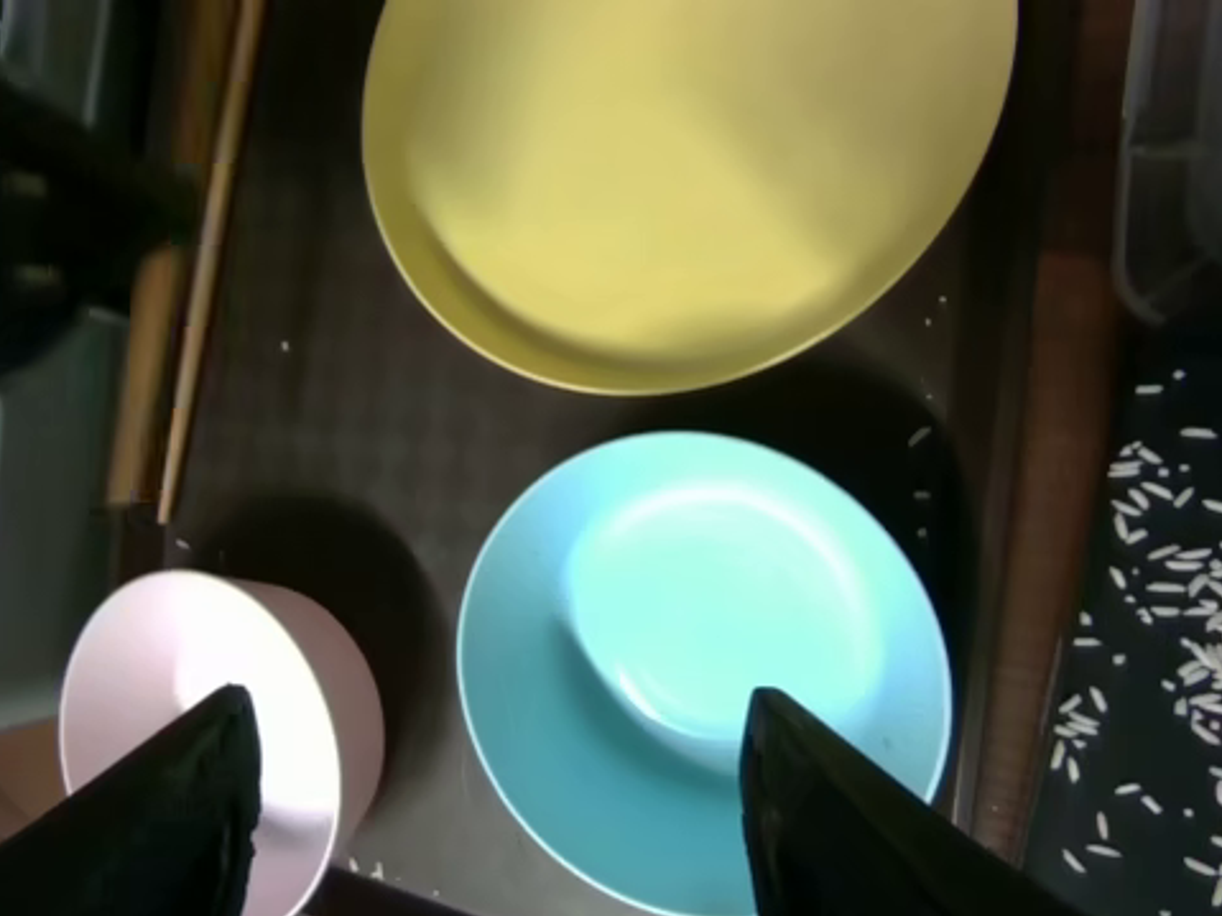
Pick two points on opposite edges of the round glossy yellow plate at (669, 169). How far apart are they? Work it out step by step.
True size ≈ 17.0 cm
Edge pixels: (373, 197), (960, 197)
Size in the image = 960 - 373 = 587 px
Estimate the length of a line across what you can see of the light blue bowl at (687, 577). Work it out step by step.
True size ≈ 11.8 cm
Edge pixels: (501, 790), (889, 537)
Size in the image = √((889 - 501)² + (790 - 537)²) = 463 px
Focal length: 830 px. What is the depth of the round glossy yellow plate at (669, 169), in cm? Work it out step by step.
Distance from the camera = focal length × true size / size in the image = 830 × 17.0 / 587 = 24.0 cm
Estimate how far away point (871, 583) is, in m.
0.21
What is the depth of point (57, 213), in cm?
18.5
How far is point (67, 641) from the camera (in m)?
0.33
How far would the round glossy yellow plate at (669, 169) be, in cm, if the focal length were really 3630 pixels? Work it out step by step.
Distance from the camera = focal length × true size / size in the image = 3630 × 17.0 / 587 = 105.1 cm
